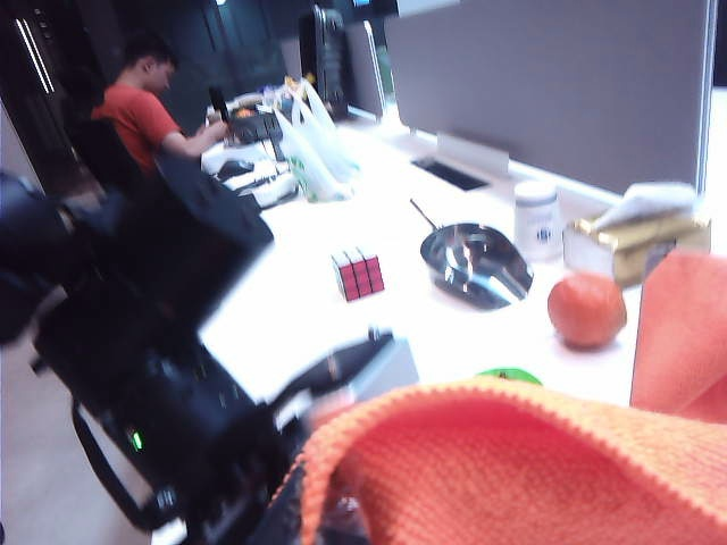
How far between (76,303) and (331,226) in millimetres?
810

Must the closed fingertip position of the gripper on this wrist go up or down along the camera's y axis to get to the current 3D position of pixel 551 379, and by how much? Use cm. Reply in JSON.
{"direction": "down", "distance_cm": 6.8}

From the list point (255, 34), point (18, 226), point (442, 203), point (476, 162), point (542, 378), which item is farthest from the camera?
point (255, 34)

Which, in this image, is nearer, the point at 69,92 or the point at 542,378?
the point at 542,378

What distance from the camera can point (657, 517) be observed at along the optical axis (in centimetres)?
8.6

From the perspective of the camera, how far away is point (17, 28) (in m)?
4.739

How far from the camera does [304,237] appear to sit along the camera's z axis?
100.4cm

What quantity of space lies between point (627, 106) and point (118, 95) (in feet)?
6.509

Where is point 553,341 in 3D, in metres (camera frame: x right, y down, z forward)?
(0.196, 0.075, 0.552)

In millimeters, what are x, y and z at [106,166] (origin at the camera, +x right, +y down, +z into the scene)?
(-1072, -425, 2110)

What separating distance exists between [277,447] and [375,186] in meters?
1.047

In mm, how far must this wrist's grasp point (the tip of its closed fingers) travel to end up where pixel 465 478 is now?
27

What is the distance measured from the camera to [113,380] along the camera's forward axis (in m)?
0.225

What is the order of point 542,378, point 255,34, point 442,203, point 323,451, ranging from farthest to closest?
point 255,34, point 442,203, point 542,378, point 323,451

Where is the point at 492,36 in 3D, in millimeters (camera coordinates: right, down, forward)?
(243, -465, 1031)

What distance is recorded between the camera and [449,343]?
58.5 centimetres

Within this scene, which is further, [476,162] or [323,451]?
[476,162]

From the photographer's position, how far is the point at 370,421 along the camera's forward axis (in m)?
0.097

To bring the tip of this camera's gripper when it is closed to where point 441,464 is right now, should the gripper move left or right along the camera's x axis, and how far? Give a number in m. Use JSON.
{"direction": "right", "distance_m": 0.022}

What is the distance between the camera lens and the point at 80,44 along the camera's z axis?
4899mm

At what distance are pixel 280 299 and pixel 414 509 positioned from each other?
697 millimetres

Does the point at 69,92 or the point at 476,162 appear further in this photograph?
the point at 69,92

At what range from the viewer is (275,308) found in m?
0.754

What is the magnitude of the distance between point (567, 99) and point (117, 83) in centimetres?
197.0

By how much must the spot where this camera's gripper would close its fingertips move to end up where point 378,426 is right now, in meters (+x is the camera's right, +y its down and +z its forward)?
(0.011, -0.007, 0.003)

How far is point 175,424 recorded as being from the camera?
219mm

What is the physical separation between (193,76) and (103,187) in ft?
10.415
